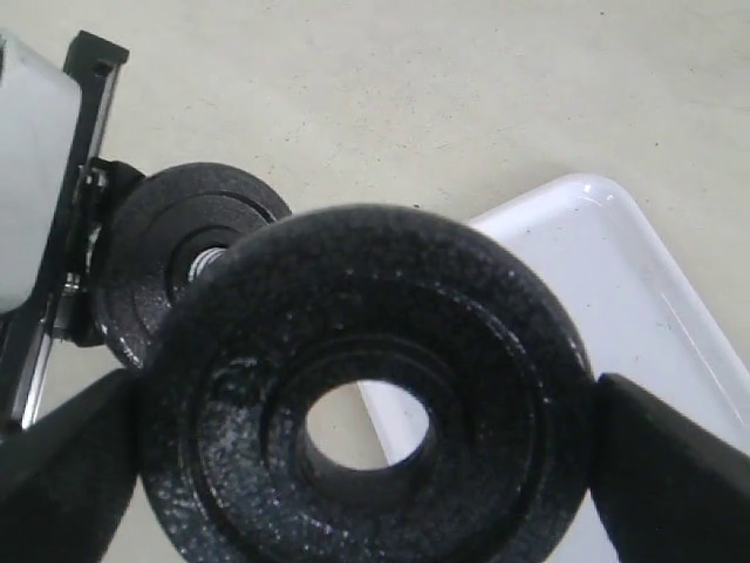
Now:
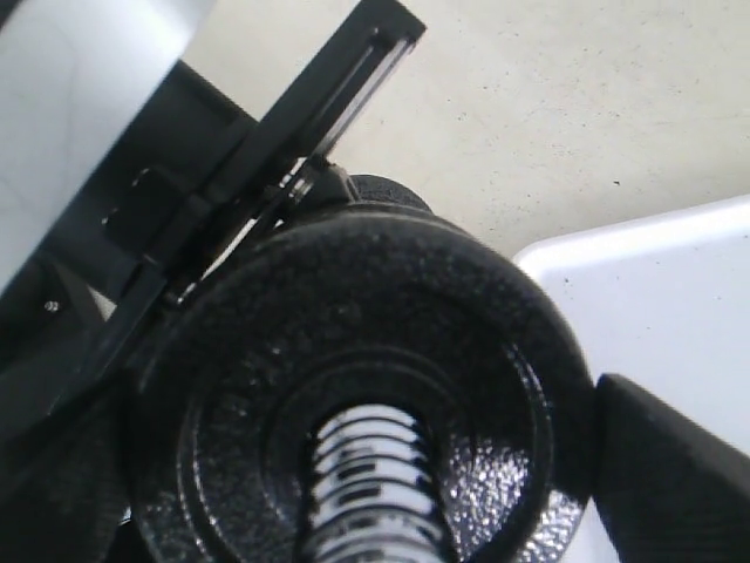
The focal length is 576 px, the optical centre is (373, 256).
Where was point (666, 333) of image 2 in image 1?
hidden
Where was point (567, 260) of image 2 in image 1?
hidden
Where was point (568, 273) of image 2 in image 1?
hidden
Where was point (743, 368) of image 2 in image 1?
hidden
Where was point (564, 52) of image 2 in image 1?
[349, 97]
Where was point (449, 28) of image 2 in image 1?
[244, 90]
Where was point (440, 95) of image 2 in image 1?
[246, 153]
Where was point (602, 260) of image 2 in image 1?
hidden
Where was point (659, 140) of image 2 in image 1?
[442, 162]
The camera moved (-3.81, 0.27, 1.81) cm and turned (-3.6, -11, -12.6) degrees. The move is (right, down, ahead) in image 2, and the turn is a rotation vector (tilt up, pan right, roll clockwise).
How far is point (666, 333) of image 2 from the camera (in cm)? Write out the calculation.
Match in image 1: hidden, so can't triangulate
Depth ≈ 32.5 cm
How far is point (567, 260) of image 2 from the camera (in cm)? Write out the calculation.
Match in image 1: hidden, so can't triangulate
Depth ≈ 34.9 cm
